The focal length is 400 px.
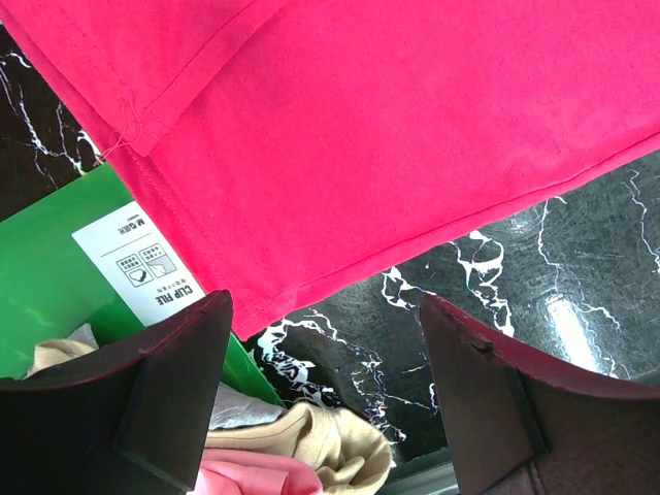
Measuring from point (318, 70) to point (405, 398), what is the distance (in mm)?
219

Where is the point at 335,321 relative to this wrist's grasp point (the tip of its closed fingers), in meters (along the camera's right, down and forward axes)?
(0.005, 0.025, 0.108)

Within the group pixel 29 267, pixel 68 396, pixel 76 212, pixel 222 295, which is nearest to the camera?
pixel 68 396

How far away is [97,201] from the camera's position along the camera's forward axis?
0.217 meters

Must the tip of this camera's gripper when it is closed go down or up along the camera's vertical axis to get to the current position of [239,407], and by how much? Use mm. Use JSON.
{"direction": "down", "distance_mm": 70}

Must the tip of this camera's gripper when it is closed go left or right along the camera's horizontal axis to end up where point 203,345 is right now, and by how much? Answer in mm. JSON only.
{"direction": "left", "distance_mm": 35}

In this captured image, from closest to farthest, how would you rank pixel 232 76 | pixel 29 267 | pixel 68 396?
pixel 68 396
pixel 232 76
pixel 29 267

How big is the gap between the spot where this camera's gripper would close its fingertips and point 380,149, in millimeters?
98

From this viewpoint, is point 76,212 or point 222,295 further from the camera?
point 76,212

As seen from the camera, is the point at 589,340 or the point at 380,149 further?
the point at 589,340

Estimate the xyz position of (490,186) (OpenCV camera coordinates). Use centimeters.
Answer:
(8.5, -3.5, 21.5)

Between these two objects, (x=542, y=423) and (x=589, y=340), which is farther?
(x=589, y=340)

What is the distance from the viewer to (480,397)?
0.307 feet

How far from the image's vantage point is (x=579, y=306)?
247mm

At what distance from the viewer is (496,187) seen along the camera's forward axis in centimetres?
21.5

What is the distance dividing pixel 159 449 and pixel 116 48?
0.189 m

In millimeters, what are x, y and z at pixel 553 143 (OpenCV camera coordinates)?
(114, -55, 205)

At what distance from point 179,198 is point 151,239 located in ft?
0.092

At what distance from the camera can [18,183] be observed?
0.226 meters

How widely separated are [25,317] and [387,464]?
265 millimetres

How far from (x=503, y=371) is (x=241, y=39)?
0.183 m

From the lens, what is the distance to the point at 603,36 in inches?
7.23

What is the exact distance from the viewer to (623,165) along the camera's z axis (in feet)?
0.688

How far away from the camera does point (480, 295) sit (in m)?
0.246

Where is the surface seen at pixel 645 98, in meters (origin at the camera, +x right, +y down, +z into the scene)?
(0.153, -0.074, 0.194)

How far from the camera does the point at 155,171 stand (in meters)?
0.215

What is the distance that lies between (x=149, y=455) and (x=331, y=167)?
163 mm
